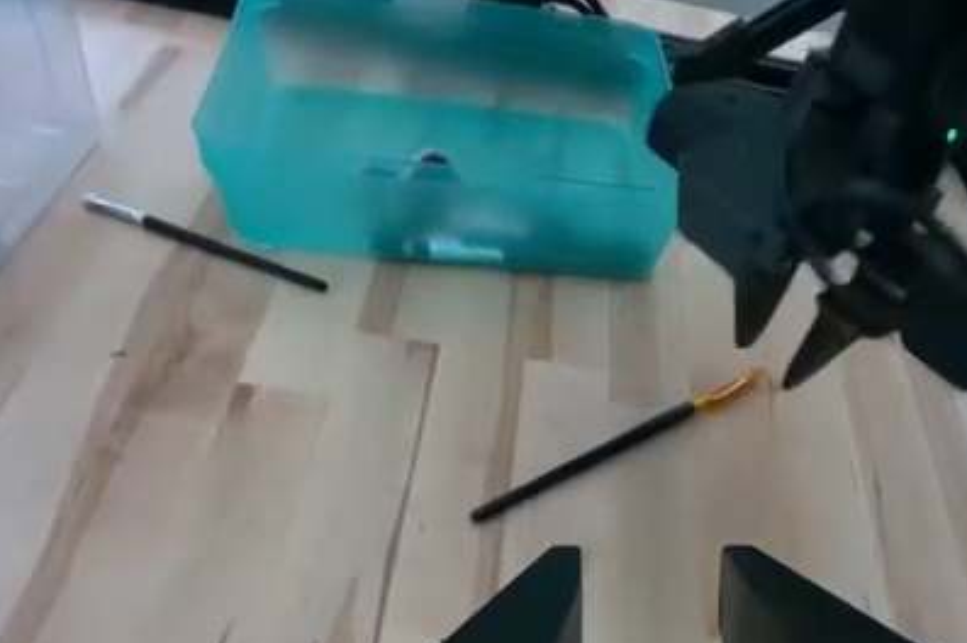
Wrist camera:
how far till the fingertips are even with the thin dark-handled brush at [615, 449] Answer: 26.0 centimeters
